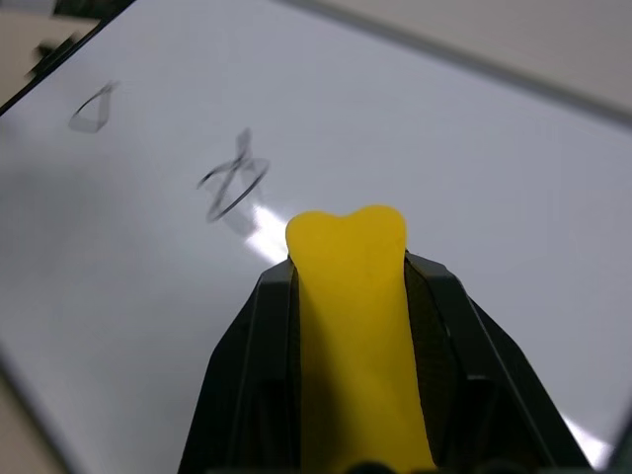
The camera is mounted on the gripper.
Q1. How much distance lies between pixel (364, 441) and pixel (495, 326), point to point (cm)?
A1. Approximately 3.6 centimetres.

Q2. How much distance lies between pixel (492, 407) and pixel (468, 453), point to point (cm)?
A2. Approximately 1.1 centimetres.

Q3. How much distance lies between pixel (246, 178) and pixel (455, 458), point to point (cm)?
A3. Approximately 24.5 centimetres.

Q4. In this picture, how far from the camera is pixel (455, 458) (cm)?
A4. Approximately 6.8 centimetres.

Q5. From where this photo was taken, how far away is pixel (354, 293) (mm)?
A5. Approximately 92 millimetres.

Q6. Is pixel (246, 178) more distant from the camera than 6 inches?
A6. Yes.

